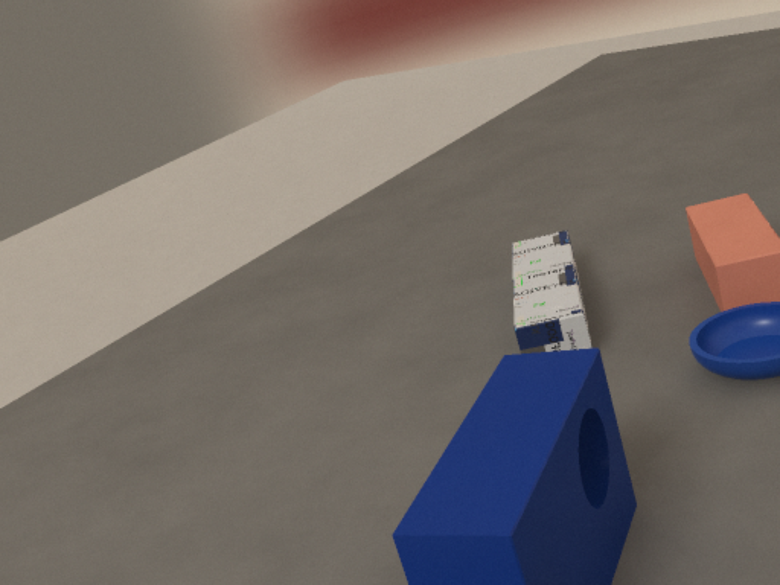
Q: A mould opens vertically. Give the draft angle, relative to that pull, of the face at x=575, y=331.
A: 0 deg
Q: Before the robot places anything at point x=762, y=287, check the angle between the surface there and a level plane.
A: 90 deg
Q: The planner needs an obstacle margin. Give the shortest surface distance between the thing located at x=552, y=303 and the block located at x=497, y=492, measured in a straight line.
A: 4 inches
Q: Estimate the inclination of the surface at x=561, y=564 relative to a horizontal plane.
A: 90 deg
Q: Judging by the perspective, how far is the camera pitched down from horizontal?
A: 19 deg
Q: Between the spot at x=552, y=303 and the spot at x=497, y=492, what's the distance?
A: 8 inches
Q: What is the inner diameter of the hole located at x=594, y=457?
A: 1 inch
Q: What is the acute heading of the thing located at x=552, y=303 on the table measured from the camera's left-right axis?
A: 84 deg
